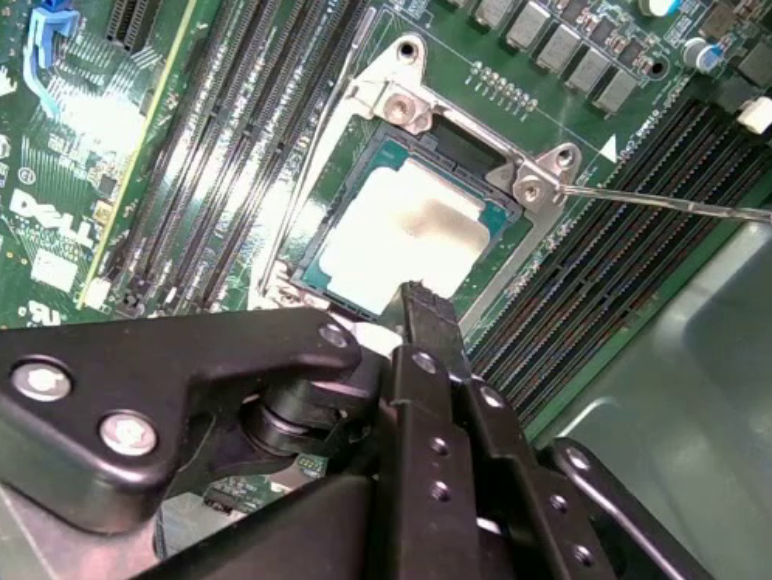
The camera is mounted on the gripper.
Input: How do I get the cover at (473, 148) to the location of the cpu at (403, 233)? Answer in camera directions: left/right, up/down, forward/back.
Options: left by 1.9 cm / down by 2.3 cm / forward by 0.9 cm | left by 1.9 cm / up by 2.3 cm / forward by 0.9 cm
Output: left by 1.9 cm / down by 2.3 cm / forward by 0.9 cm
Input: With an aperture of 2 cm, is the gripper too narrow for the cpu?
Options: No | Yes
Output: Yes
